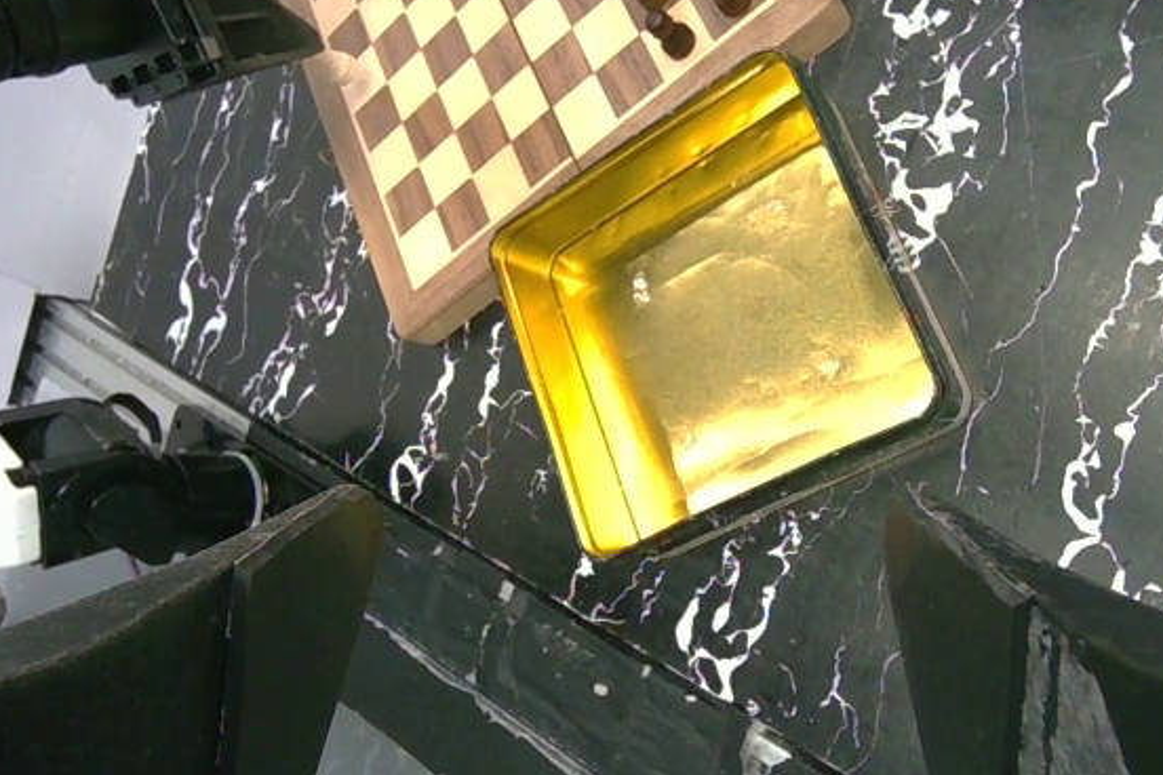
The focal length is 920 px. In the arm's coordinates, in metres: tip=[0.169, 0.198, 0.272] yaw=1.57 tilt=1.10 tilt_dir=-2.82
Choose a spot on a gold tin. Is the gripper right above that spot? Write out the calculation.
Gold tin: pixel (727, 352)
Spot straight below the gripper: (981, 515)
Offset right in the picture: about -0.111 m
Offset up in the picture: about 0.078 m
Picture right, in the arm's axes = (cos(yaw), sin(yaw)) = (cos(1.57), sin(1.57)) = (0.001, 1.000)
Picture up, in the arm's axes = (-sin(yaw), cos(yaw)) = (-1.000, 0.001)
Move = offset right * picture right + offset up * picture up = -0.111 * (0.001, 1.000) + 0.078 * (-1.000, 0.001) = (-0.078, -0.111) m
Goal = tip + move = (0.169, 0.198) + (-0.078, -0.111) = (0.091, 0.087) m
Distance to move = sqrt((-0.078)^2 + (-0.111)^2) = 0.136 m
Lined up (within 0.02 m)? 0.136 >= 0.02, so no
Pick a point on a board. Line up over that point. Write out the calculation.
Board: pixel (494, 72)
Spot straight below the gripper: (981, 515)
Offset right in the picture: about -0.232 m
Offset up in the picture: about 0.238 m
Picture right, in the arm's axes = (cos(yaw), sin(yaw)) = (cos(1.57), sin(1.57)) = (0.001, 1.000)
Picture up, in the arm's axes = (-sin(yaw), cos(yaw)) = (-1.000, 0.001)
Move = offset right * picture right + offset up * picture up = -0.232 * (0.001, 1.000) + 0.238 * (-1.000, 0.001) = (-0.238, -0.232) m
Goal = tip + move = (0.169, 0.198) + (-0.238, -0.232) = (-0.069, -0.034) m
Distance to move = sqrt((-0.238)^2 + (-0.232)^2) = 0.332 m
Lined up before the move (within 0.02 m)? 0.332 >= 0.02, so no
